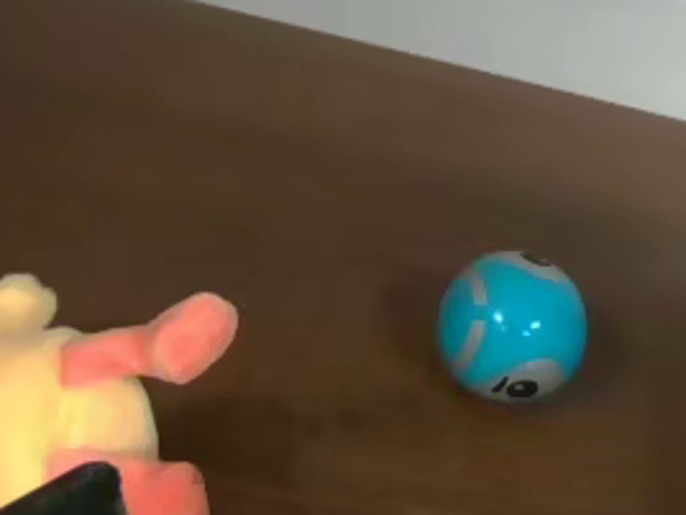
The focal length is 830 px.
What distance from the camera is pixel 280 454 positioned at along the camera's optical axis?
1.025 ft

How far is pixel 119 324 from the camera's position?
360mm

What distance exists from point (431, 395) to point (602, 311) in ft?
0.354

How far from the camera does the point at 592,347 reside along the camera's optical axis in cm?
37.1

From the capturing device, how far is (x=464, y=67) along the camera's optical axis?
60.4 centimetres

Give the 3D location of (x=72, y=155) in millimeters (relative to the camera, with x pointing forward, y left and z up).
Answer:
(453, 131, 52)

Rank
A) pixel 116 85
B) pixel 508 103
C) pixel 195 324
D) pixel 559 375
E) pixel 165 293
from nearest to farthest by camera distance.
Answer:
pixel 195 324 → pixel 559 375 → pixel 165 293 → pixel 116 85 → pixel 508 103

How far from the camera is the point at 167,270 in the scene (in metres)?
0.388

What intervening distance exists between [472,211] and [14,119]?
24.1cm

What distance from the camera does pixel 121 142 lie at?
0.467 metres

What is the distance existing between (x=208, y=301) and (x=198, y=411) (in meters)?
0.088

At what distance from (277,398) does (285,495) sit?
1.76 inches

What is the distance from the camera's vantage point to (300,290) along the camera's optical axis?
385 millimetres

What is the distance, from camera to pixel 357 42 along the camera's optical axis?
616 millimetres

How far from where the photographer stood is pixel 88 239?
0.400m

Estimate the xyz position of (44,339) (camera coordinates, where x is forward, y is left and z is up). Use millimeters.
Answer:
(262, 82, -23)

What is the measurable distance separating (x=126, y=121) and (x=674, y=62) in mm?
366

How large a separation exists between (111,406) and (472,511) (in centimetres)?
12.6

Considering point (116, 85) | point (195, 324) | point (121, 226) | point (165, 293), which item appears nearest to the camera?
point (195, 324)

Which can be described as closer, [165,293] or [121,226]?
[165,293]

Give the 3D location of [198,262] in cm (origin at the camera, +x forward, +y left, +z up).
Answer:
(39.5, 6.1, -0.2)

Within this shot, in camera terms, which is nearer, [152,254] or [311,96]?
[152,254]

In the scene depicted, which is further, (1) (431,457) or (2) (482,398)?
(2) (482,398)
